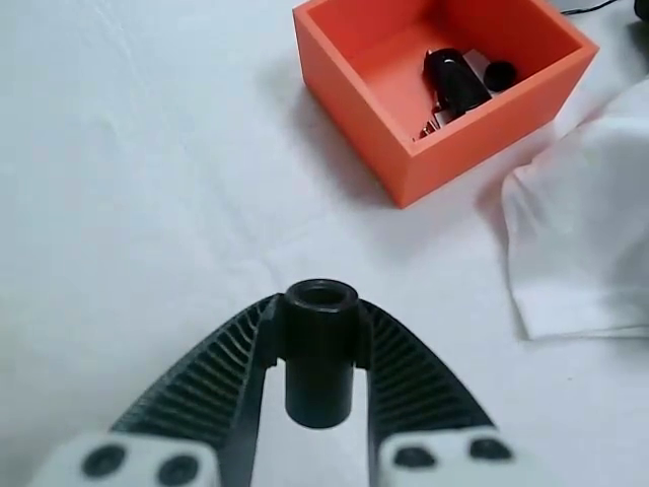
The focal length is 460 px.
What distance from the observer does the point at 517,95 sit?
0.19 metres

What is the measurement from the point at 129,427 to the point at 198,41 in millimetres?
254

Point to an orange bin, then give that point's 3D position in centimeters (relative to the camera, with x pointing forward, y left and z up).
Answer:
[406, 152], at (18.6, -3.0, 3.7)

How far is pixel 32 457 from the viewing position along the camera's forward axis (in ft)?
0.65

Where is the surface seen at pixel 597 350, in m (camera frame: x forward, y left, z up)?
(0.198, -0.114, -0.046)

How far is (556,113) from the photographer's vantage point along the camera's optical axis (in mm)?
235

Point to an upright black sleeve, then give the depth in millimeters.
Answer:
(319, 350), 129 millimeters

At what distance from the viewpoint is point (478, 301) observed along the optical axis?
209mm

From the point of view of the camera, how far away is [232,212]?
23.4cm

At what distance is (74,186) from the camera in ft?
0.81

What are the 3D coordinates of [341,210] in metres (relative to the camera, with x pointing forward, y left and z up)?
(0.230, -0.004, 0.017)

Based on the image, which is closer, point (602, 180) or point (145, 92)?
point (602, 180)

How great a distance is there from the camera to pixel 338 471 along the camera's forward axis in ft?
0.61

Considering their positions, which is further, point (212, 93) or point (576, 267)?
point (212, 93)

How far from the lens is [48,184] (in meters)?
0.25

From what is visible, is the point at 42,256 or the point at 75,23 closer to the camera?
the point at 42,256

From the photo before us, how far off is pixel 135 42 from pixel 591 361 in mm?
301

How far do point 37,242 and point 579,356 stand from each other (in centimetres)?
26.5

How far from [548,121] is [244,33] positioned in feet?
0.59
